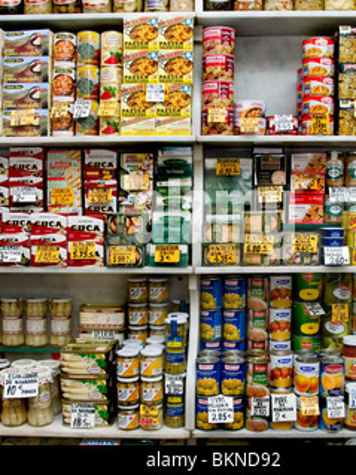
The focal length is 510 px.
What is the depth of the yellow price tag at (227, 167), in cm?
253.3
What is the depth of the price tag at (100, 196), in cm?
255.7
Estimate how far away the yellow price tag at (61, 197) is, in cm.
257.8
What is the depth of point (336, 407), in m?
2.314
